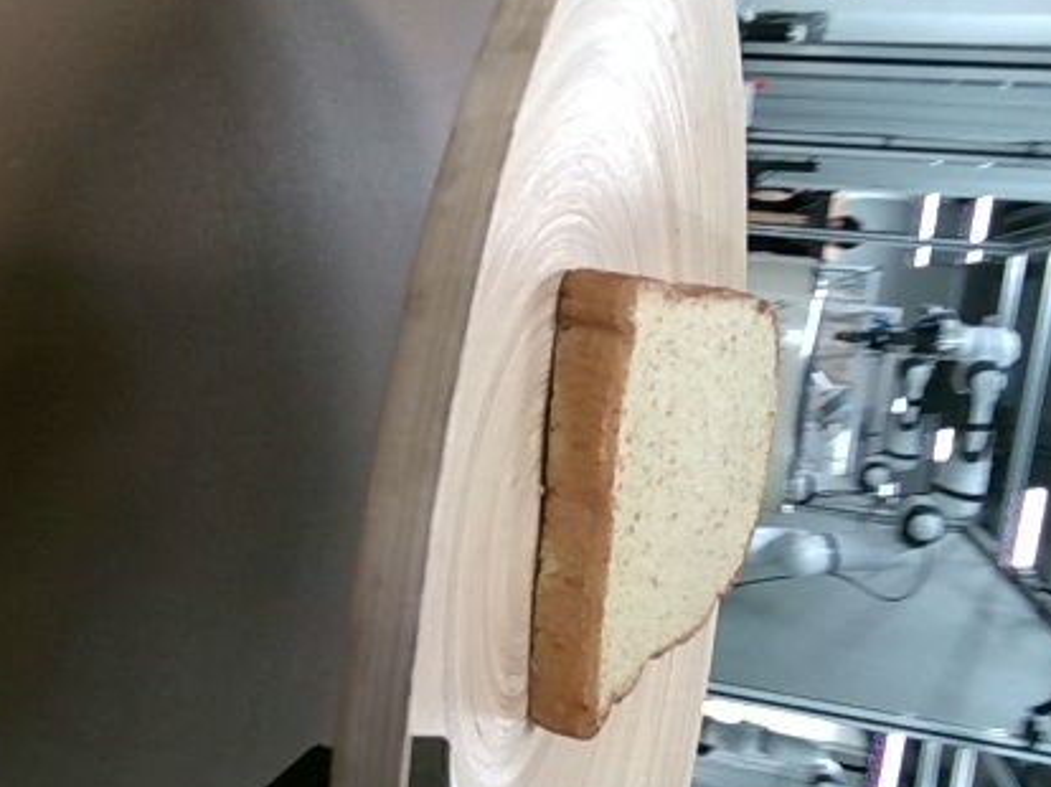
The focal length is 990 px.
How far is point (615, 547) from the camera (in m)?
0.208
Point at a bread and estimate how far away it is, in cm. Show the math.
Pixel: (663, 384)
Edge pixels: (638, 676), (673, 284)
Apparent span = sqrt((673 - 638)**2 + (676 - 284)**2) = 394 px
True span ~ 9.2 cm
Depth = focal length * true span / apparent span = 990 * 9.2 / 394 = 23.1 cm
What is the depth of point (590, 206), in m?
0.206
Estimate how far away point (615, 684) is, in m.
0.222
